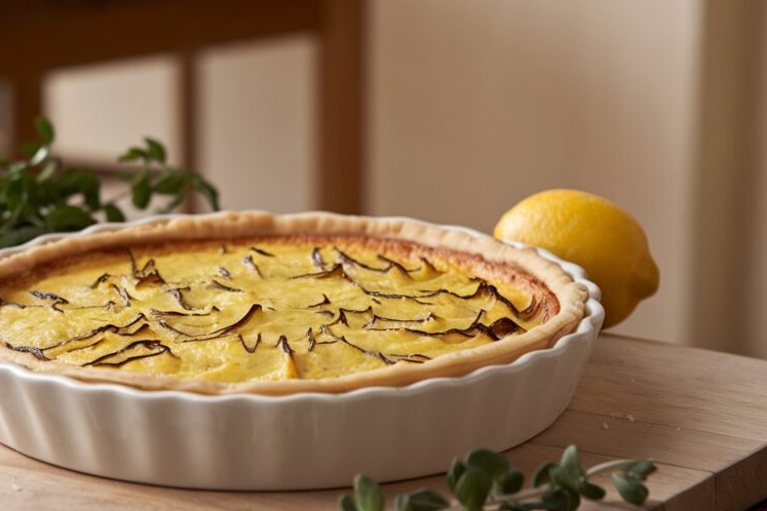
<question>I want to know how far the whole lemon seen at (588, 243) is from the camera.
[1] 9.628 m
[2] 4.468 m
[3] 2.074 m
[4] 0.962 m</question>
<answer>[4]</answer>
<question>Guess how far the white ceramic baking dish seen at (265, 423) is from the lens.
[1] 0.799 m
[2] 0.273 m
[3] 0.390 m
[4] 0.559 m</question>
<answer>[1]</answer>
<question>Camera-to-eucalyptus sprig seen at (476, 501) range?
[1] 0.766 m
[2] 0.431 m</question>
<answer>[1]</answer>
